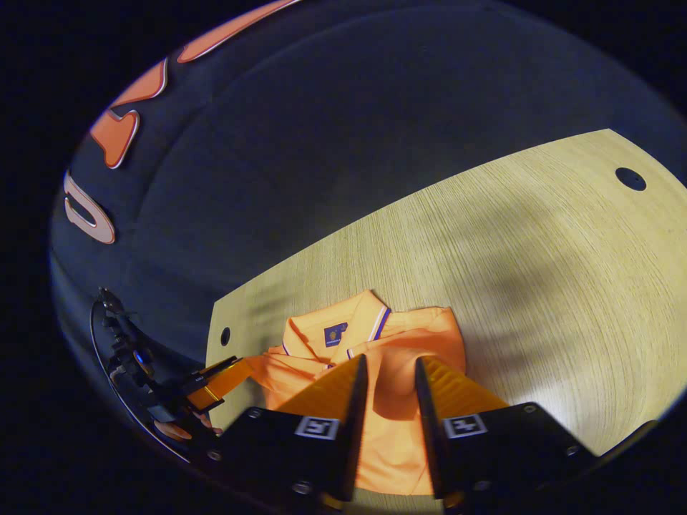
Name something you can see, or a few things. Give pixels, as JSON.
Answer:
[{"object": "shirt", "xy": [384, 357]}]

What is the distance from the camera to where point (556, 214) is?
17.3cm

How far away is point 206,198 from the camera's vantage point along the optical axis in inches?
11.58

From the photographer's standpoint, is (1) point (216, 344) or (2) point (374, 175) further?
(1) point (216, 344)

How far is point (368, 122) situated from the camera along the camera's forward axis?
219 mm

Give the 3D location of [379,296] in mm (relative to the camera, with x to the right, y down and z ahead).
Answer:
(43, 54, 272)

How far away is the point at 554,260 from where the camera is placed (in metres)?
0.156

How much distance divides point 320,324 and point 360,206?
8.14 inches

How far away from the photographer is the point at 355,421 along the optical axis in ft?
0.251

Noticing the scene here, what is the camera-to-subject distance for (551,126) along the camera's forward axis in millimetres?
178

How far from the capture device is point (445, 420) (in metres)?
0.060

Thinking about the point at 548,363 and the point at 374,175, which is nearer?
the point at 548,363

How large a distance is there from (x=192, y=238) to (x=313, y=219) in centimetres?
24.0

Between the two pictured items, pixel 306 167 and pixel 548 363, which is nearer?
pixel 548 363

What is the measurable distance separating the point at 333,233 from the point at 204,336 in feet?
1.910

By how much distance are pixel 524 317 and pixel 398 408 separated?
14.2 centimetres

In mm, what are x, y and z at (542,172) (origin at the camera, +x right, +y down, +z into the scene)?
(262, -138, 205)

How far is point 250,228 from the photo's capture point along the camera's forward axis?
367mm
